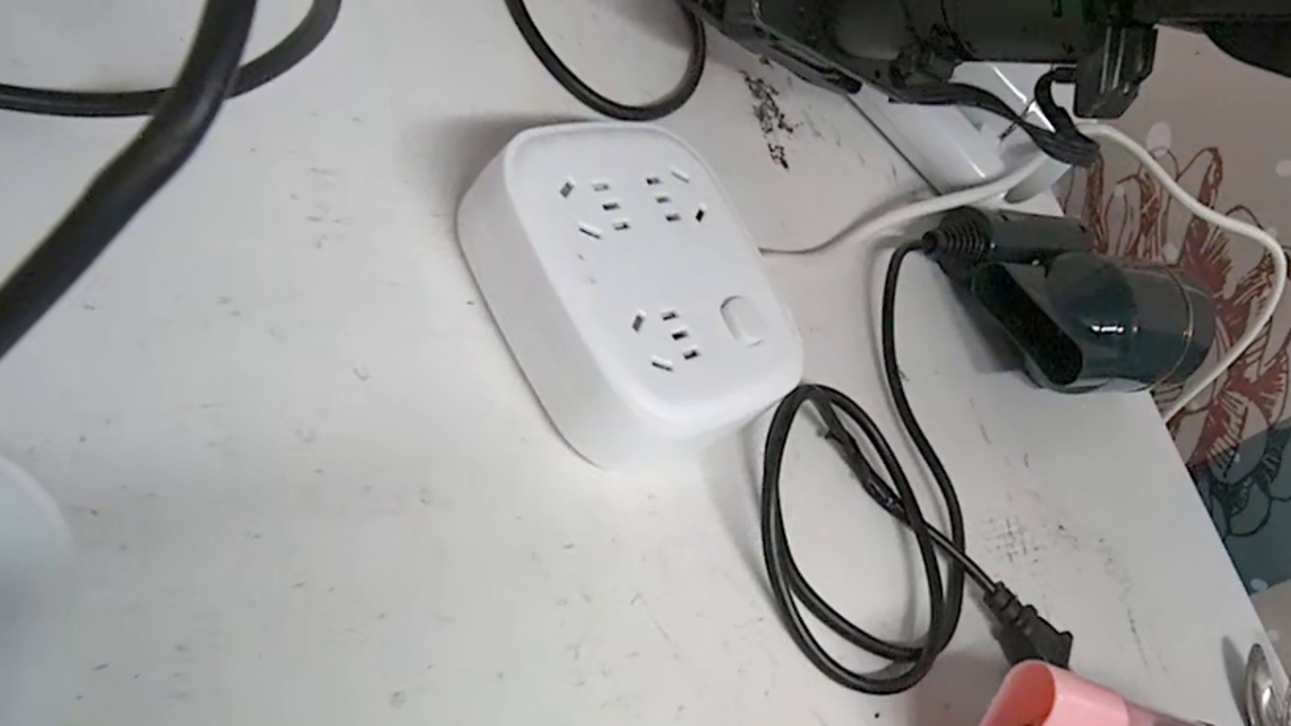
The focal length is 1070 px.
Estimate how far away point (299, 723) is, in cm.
22.5
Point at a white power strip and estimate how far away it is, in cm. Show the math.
Location: (644, 324)
Endpoints: (541, 128), (709, 440)
Span in the image = sqrt((709 - 541)^2 + (440 - 128)^2) = 354 px
Actual span: about 9.8 cm
Distance = focal length * actual span / span in the image = 1070 * 9.8 / 354 = 29.6 cm
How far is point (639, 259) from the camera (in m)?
0.317
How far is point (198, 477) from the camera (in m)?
0.231
